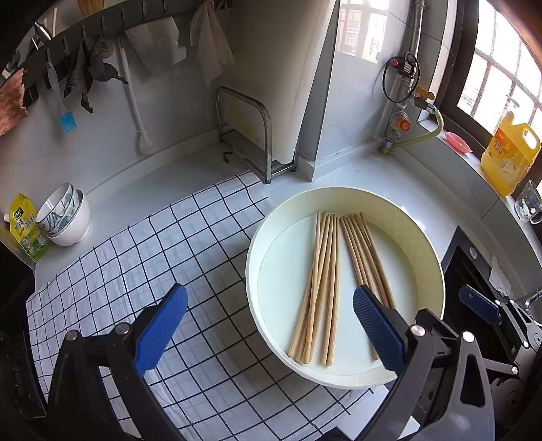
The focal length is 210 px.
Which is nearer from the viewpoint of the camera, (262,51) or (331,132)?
(262,51)

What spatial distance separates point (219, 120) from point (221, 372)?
0.53 metres

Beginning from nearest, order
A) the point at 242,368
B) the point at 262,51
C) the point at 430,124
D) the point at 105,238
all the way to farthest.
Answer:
the point at 242,368 → the point at 262,51 → the point at 105,238 → the point at 430,124

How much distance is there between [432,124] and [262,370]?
0.74 meters

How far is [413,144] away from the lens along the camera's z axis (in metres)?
0.45

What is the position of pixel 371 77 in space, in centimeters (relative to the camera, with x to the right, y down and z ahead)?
(21.2, -31.2, 31.2)

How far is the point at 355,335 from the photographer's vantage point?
235 millimetres

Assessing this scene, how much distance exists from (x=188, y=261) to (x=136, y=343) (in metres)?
0.28

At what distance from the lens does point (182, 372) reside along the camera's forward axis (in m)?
0.22

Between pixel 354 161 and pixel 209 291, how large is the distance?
45.1cm

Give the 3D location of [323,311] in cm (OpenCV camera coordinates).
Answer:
(7.1, 11.3, 25.5)

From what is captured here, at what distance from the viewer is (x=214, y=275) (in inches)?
12.16

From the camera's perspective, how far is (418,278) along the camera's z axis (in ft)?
0.90

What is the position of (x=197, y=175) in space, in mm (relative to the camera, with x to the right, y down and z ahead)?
(-165, -117, 443)

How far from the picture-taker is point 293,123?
29.6cm

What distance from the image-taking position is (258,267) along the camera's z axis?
28.3 cm

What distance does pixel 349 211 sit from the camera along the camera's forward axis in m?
0.34

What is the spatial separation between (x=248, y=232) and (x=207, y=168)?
0.687ft

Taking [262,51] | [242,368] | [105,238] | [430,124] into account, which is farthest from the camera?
[430,124]

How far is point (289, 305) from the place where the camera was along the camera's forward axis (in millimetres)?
263

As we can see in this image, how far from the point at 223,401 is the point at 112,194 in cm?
50.6

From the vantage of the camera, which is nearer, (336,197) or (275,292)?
(275,292)
